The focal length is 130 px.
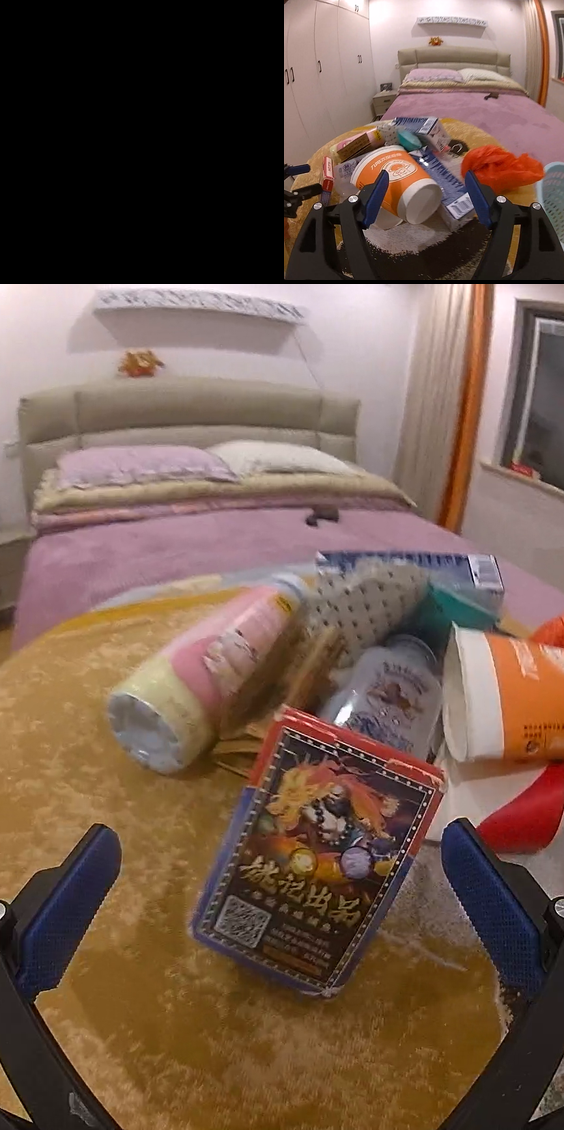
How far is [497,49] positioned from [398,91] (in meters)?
1.911

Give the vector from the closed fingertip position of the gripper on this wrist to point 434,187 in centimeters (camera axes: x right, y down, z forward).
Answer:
(0.5, 1.0, -0.4)

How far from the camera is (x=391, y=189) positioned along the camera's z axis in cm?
12.4

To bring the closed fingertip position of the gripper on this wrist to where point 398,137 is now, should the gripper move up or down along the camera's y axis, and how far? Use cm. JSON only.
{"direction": "up", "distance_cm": 4.0}

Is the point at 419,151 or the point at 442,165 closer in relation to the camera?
the point at 442,165

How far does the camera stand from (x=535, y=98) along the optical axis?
157.6 centimetres

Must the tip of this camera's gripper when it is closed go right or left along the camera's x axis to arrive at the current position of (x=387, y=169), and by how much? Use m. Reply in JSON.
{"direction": "left", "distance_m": 0.048}

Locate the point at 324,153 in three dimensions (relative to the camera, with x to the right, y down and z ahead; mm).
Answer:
(-295, 40, 312)

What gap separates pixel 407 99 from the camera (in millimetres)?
1300

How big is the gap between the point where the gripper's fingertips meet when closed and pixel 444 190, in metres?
0.040

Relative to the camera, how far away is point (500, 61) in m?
1.673

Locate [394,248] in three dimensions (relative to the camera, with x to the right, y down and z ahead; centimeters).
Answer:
(-4.3, 15.0, 13.5)

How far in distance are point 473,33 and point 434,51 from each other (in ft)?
2.684

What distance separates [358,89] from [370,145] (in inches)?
68.55

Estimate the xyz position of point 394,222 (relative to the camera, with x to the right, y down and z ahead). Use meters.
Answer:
(-0.043, 0.116, 0.159)

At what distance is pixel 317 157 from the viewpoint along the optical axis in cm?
30.1

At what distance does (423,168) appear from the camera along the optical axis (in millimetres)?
187

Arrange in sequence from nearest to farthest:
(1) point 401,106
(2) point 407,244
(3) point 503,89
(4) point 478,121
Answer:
1. (2) point 407,244
2. (4) point 478,121
3. (1) point 401,106
4. (3) point 503,89

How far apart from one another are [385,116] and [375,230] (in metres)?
0.943

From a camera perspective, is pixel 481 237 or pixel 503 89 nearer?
pixel 481 237

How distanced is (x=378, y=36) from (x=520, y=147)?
251.2 centimetres

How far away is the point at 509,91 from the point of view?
137.5 cm

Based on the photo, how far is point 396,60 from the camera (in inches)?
76.68

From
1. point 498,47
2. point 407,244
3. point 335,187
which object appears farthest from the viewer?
point 498,47

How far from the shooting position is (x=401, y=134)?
0.227 meters

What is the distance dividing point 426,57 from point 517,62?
1.720 metres

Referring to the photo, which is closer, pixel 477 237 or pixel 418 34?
pixel 477 237
